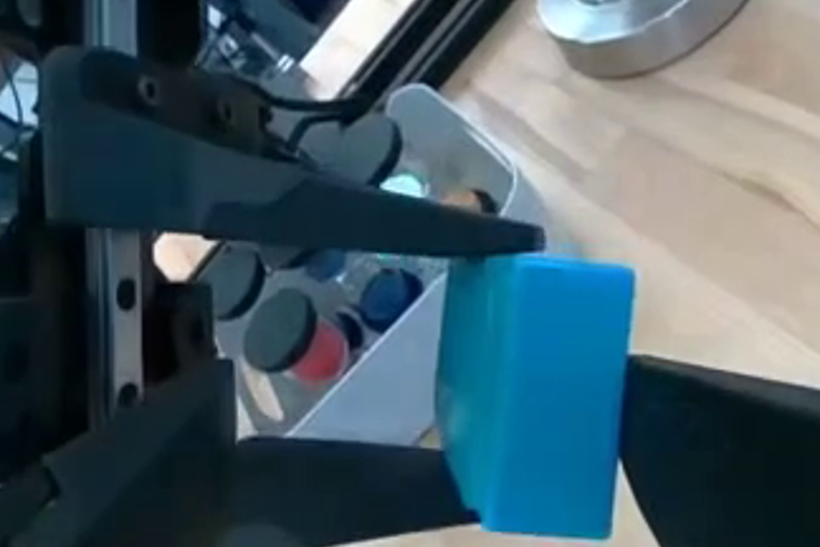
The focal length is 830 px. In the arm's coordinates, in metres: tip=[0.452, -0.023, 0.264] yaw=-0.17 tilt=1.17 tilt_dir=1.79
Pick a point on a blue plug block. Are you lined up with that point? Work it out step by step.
Blue plug block: at (537, 307)
Where the gripper would land, going straight down: (481, 424)
Gap right in the image: about 0.017 m
Gap up in the image: about 0.006 m
Image right, in the arm's axes = (cos(yaw), sin(yaw)) = (cos(-0.17), sin(-0.17)) = (0.986, -0.169)
Image up, in the arm's axes = (-sin(yaw), cos(yaw)) = (0.169, 0.986)
Move = gap right * image right + gap up * image up = 0.017 * (0.986, -0.169) + 0.006 * (0.169, 0.986) = (0.018, 0.003) m
Goal = tip + move = (0.452, -0.023) + (0.018, 0.003) = (0.470, -0.020) m
Length of the move = sqrt(0.018^2 + 0.003^2) = 0.018 m
Lined up (within 0.02 m)? 0.018 < 0.02, so yes
